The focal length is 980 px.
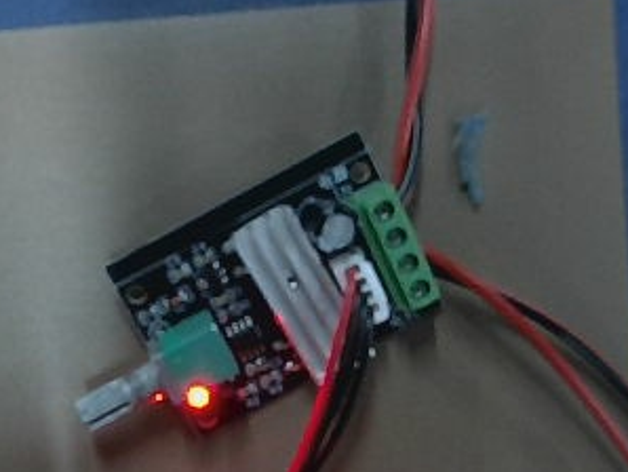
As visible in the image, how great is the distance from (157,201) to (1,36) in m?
0.040

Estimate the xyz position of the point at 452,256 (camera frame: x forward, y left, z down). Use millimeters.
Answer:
(182, -25, 4)

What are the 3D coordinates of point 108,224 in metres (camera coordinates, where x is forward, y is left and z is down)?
(0.173, 0.037, -0.002)

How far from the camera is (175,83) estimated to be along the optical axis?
175 mm

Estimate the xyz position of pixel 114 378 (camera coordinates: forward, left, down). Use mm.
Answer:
(172, 36, 26)

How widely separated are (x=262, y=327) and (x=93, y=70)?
55mm

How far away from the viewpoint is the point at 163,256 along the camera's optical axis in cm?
16.5

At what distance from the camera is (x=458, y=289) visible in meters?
0.182

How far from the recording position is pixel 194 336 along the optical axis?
16.1 cm

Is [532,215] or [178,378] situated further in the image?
[532,215]

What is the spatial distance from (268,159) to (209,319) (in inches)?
1.27

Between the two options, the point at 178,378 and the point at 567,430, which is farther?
the point at 567,430

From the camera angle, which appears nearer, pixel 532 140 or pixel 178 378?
pixel 178 378

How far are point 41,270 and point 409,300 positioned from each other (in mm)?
65

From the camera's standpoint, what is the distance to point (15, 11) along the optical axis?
0.560 feet

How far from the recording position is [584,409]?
0.606 ft

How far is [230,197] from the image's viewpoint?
176mm

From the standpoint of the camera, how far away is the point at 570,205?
185 mm

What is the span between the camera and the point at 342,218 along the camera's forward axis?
16.1 cm

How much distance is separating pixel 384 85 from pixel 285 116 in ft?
0.062
